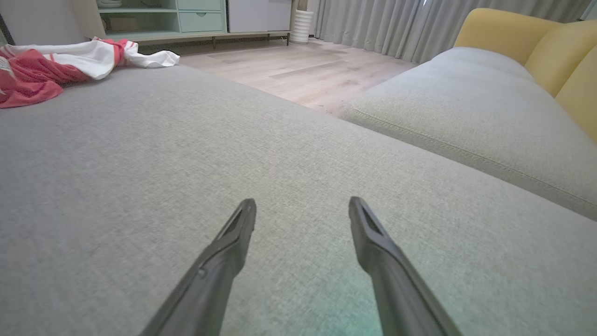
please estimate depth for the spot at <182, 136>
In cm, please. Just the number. 22.4
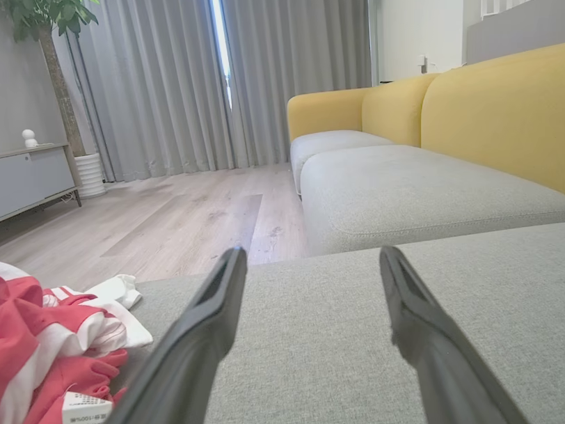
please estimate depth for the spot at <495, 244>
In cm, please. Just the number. 42.1
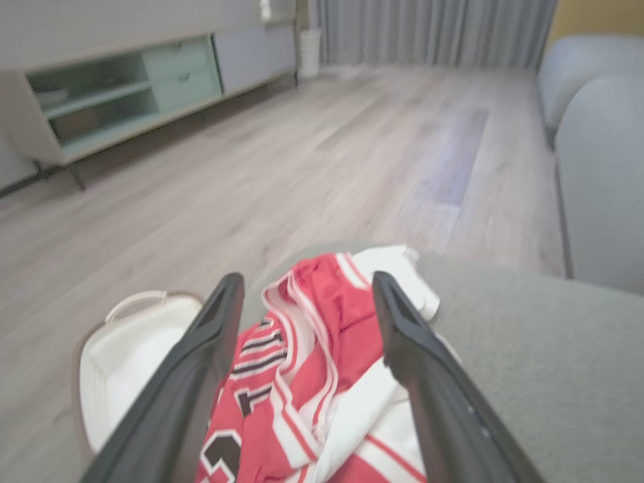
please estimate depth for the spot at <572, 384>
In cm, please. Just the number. 22.6
